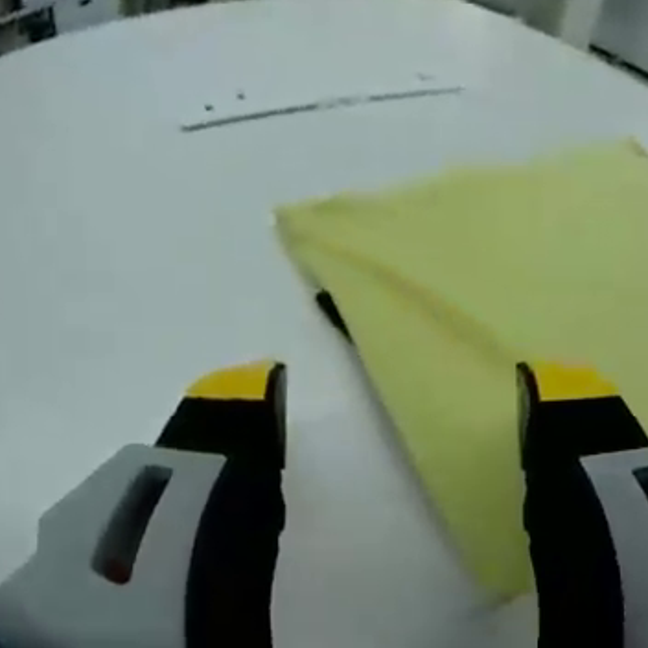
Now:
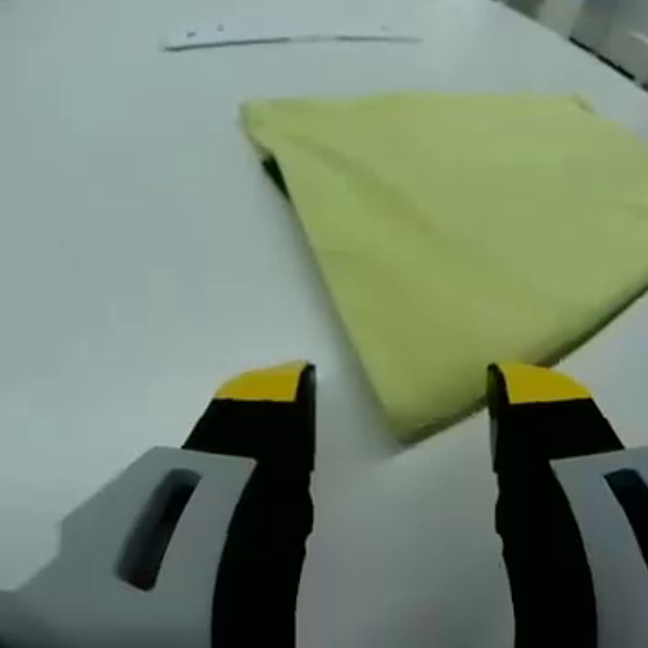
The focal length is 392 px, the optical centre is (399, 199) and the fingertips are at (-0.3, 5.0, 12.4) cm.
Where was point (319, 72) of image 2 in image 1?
[358, 151]
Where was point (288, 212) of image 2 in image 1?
[346, 348]
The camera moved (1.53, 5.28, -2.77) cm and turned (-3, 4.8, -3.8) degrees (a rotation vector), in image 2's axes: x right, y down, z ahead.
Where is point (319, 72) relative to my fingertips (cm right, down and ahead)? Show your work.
In image 1: (358, 151)
Lens distortion: too large to triangulate
Depth by eye ≈ 31.1 cm
Right of the camera ≈ -6.7 cm
Down from the camera ≈ -10.6 cm
Offset = (right, down, depth) - fingertips = (-6.7, -10.6, 31.1) - (-0.3, 5.0, 12.4) = (-6.4, -15.6, 18.7) cm
Between the fingers? no
